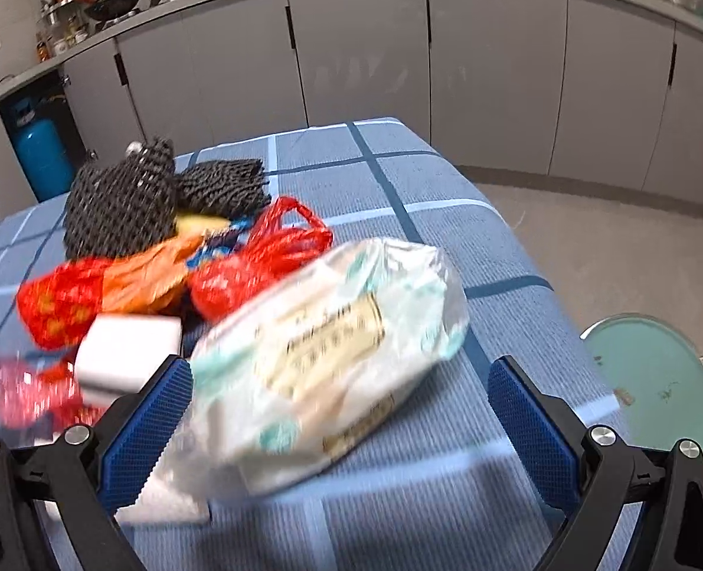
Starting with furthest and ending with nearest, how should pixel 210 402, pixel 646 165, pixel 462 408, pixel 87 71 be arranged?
pixel 87 71 > pixel 646 165 > pixel 462 408 > pixel 210 402

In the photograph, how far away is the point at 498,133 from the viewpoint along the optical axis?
103.6 centimetres

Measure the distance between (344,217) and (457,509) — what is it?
9.37 inches

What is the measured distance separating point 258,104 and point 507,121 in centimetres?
85.9

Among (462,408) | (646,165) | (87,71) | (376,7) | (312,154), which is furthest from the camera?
(87,71)

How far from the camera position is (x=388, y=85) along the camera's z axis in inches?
39.97

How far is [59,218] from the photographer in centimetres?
37.7

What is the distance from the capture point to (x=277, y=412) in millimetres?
124

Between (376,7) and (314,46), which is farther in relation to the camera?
(314,46)

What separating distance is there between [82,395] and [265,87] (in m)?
1.210

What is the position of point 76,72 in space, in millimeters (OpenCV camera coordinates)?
(-1299, -979, 1125)

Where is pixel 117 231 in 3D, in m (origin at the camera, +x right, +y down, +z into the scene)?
(-0.171, -0.037, 0.226)

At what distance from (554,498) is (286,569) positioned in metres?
0.125

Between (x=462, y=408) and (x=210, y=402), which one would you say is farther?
(x=462, y=408)

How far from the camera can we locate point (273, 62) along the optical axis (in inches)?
40.36

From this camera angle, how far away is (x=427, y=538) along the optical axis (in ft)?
0.435

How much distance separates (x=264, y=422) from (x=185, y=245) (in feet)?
0.458

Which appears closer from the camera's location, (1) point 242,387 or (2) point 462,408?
(1) point 242,387

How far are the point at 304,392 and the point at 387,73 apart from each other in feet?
3.626

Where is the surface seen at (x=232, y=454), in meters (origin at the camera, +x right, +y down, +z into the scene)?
(-0.044, 0.065, 0.123)

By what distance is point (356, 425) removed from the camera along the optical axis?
0.506ft

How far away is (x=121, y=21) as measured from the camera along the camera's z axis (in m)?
0.953

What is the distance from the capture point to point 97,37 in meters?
0.993
